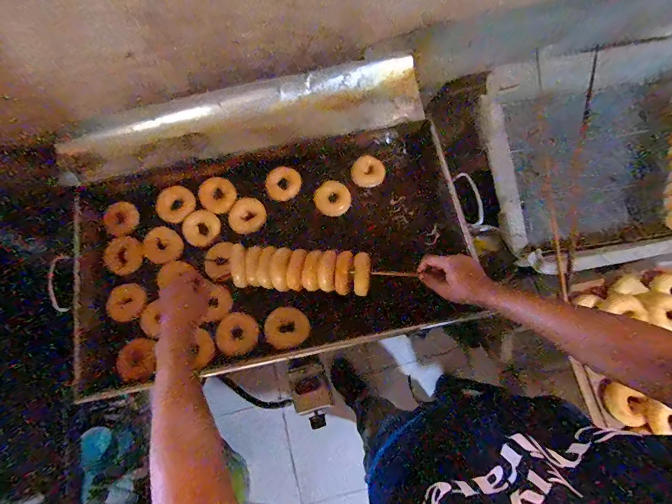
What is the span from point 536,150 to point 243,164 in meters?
0.77

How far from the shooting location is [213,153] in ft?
2.89

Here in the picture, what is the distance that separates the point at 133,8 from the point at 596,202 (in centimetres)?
109.3

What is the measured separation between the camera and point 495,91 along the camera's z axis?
892 millimetres

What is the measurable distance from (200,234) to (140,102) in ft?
1.03

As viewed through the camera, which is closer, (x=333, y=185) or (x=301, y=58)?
(x=301, y=58)

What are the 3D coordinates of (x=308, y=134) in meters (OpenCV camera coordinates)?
(-0.068, -0.292, 0.883)

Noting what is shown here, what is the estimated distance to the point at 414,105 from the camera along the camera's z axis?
2.782 feet

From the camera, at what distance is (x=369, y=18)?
75.1 cm

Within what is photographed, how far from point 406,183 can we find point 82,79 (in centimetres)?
71.8

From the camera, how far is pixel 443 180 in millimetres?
800

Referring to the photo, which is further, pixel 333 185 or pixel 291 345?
pixel 333 185

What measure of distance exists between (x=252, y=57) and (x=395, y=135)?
364 millimetres

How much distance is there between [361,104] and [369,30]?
15.1 centimetres

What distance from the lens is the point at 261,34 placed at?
748 millimetres

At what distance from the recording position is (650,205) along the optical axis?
82.3cm

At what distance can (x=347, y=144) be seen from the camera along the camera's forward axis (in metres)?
0.89

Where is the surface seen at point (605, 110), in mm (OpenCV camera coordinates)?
(652, -343, 860)

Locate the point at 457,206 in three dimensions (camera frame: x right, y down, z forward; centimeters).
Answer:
(26.9, -10.1, 78.9)

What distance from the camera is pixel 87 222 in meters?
0.80
